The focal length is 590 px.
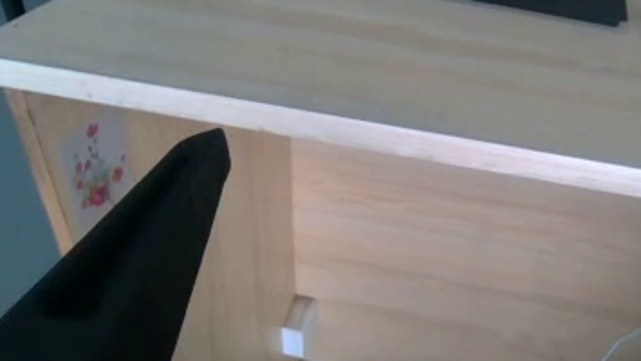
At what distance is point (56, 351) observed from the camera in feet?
0.26

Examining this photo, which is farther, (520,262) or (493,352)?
(493,352)

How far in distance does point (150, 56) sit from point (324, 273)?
2.421 feet

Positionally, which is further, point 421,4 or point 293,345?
point 293,345

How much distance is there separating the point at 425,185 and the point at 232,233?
0.29m

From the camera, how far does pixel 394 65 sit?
35.8 centimetres

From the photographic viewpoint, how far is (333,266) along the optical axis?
1.03m

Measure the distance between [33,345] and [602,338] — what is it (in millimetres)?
1061

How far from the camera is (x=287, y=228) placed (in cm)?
97.0

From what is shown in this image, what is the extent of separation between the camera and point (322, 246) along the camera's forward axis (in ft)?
3.31

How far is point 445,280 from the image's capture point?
983 millimetres

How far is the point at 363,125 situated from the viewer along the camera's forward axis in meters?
0.30

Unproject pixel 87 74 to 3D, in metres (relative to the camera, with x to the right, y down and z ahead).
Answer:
(-0.124, -0.058, 0.343)

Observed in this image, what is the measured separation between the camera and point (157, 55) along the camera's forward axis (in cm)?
36.1

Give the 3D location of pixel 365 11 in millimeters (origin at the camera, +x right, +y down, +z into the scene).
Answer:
(34, -122, 424)

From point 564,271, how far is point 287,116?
735mm

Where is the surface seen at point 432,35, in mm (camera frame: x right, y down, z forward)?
(78, -100, 397)

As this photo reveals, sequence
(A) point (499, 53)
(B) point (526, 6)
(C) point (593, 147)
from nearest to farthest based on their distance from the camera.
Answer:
(C) point (593, 147) < (A) point (499, 53) < (B) point (526, 6)

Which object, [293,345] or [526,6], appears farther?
[293,345]

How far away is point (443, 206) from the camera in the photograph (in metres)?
0.89

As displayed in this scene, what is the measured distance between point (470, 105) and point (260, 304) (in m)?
0.67

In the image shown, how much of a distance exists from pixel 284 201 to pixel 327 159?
0.321ft

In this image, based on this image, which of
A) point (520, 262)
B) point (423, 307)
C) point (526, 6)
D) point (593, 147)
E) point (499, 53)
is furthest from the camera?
point (423, 307)
